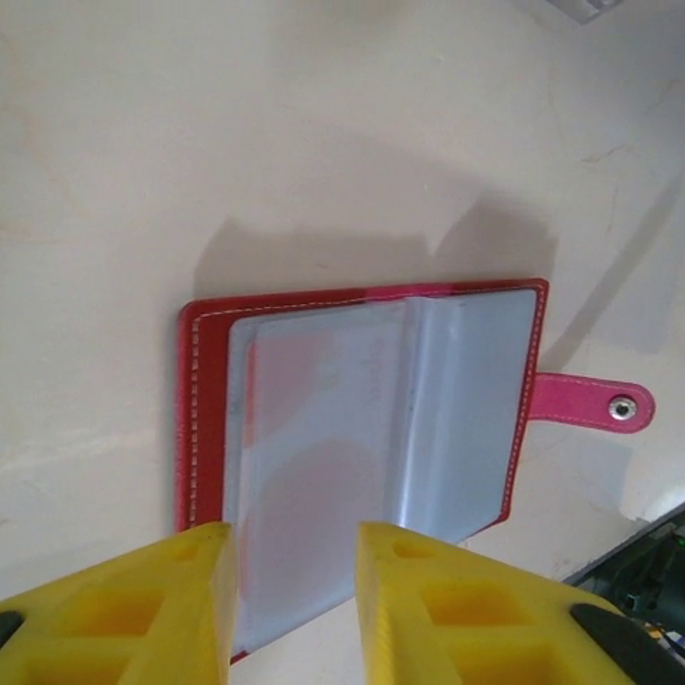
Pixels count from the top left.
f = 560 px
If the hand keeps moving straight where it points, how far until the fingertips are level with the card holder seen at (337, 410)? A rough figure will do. The card holder: 0.06m.
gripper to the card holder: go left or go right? Pretty sure it's right.
